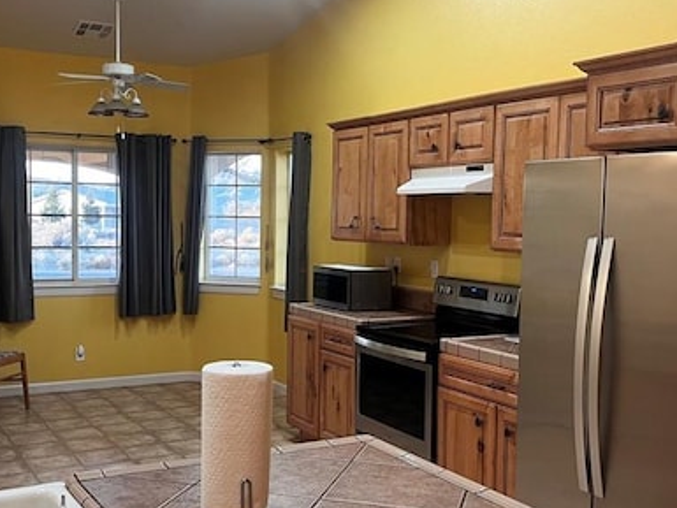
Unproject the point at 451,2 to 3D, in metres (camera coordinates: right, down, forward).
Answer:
(0.67, -1.51, 4.77)

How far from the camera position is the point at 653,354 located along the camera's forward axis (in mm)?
2576

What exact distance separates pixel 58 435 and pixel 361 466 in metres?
4.18

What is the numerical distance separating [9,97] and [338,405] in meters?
3.92

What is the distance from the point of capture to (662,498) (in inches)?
101

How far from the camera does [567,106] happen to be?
363 cm

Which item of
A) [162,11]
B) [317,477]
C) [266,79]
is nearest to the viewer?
[317,477]

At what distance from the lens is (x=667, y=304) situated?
254 centimetres

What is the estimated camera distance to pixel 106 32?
6250mm

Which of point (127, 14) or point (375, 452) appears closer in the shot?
point (375, 452)

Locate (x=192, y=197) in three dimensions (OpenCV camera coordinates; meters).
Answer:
(-1.33, -0.51, 7.05)

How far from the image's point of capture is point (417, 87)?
508cm

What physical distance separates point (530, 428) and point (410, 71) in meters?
2.83

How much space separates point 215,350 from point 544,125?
438 cm

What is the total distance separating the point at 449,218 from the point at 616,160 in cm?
218

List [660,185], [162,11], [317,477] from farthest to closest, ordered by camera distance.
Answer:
[162,11] → [660,185] → [317,477]

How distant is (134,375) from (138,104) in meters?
3.07

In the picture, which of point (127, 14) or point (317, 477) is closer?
point (317, 477)

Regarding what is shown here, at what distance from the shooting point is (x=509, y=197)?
3.94 m

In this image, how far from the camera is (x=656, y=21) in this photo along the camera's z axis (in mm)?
3573

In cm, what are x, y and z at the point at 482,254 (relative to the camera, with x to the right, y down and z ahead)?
(84, 0, 460)

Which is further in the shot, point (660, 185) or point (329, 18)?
point (329, 18)

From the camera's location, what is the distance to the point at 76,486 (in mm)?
1740
